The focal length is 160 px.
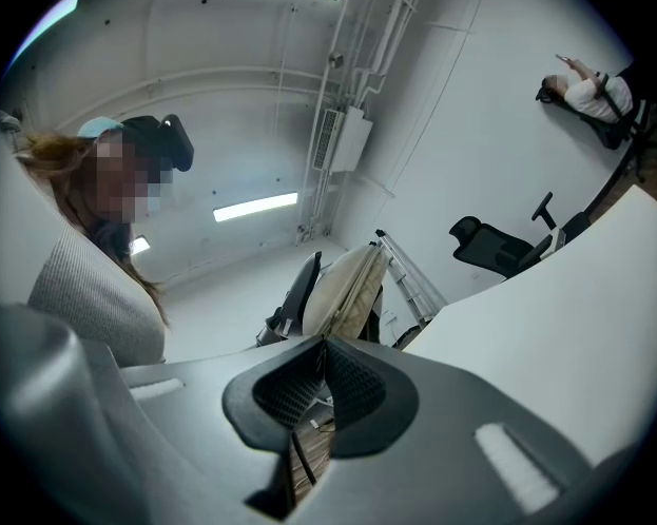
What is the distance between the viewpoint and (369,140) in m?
2.059

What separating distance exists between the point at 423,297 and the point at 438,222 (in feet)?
3.485

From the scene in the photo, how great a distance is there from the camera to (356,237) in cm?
314.5

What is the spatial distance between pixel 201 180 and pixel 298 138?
4.928 feet

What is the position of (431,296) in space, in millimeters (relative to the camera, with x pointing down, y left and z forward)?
(523, -1548, 2129)

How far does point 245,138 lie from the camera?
1.593 m

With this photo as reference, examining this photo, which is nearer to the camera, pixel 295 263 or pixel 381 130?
pixel 381 130

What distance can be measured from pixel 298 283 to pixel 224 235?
2.898m

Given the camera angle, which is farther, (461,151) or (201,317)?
(201,317)

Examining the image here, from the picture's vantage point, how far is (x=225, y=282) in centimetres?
257.1

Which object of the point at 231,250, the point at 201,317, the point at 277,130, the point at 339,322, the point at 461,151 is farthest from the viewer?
the point at 231,250

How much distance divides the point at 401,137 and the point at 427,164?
0.532 metres

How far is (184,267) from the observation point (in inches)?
89.55

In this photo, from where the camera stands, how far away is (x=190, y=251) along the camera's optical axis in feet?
7.192

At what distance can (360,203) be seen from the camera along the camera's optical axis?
274.9 centimetres

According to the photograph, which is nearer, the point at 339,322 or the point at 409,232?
the point at 339,322

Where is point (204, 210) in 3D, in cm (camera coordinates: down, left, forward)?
(-76.0, 184.1, 193.7)

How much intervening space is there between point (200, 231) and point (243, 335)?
1.774 metres

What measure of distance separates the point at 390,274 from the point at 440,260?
0.816 meters

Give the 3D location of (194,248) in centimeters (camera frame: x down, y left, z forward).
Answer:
(-22.3, 224.3, 220.4)

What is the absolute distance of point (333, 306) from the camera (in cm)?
13.2

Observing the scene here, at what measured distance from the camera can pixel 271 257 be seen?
120.88 inches

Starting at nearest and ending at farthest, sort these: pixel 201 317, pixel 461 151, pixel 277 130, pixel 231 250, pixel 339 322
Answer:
pixel 339 322 → pixel 461 151 → pixel 277 130 → pixel 201 317 → pixel 231 250
